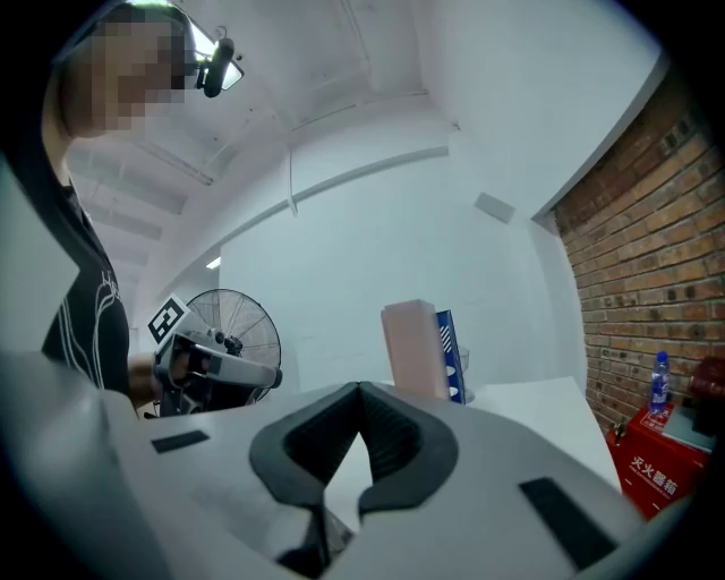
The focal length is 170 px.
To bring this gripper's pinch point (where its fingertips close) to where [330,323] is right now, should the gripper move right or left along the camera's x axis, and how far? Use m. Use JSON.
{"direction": "left", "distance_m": 0.187}

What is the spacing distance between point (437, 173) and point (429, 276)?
2.281 ft

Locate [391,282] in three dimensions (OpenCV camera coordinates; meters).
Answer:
(0.161, -0.046, 0.942)

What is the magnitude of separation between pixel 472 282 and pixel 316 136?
181.4cm

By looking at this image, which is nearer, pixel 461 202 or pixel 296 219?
pixel 461 202

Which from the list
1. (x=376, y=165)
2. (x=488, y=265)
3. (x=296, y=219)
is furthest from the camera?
(x=296, y=219)

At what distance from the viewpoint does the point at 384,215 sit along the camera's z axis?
100.1cm

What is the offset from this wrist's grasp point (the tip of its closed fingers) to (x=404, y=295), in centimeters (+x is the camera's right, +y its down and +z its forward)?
(23.8, -3.0, 80.6)

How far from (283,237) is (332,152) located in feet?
2.683

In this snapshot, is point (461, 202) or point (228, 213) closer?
point (461, 202)

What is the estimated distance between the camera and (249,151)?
1603 millimetres

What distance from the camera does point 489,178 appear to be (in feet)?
2.400

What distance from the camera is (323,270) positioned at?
3.514 ft

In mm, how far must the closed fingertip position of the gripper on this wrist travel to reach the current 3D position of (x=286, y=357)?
1162

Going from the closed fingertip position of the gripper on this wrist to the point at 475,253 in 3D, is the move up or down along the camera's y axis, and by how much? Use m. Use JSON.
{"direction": "up", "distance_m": 0.259}

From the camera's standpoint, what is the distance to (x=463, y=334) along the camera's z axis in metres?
0.792

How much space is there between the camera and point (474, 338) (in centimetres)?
77.4

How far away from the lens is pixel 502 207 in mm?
708

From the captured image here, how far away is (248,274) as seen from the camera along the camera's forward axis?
4.209 feet

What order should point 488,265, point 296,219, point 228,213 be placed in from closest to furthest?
1. point 488,265
2. point 296,219
3. point 228,213

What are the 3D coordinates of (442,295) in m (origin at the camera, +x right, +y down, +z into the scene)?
(0.422, 0.022, 0.854)

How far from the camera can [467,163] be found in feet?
2.683

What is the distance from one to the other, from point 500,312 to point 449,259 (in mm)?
387

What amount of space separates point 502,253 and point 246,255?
1871 mm

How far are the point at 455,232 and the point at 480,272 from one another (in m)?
0.260

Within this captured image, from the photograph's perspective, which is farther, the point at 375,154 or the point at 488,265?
the point at 375,154

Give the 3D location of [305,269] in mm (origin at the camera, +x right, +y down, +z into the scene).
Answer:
(-385, -148, 1115)
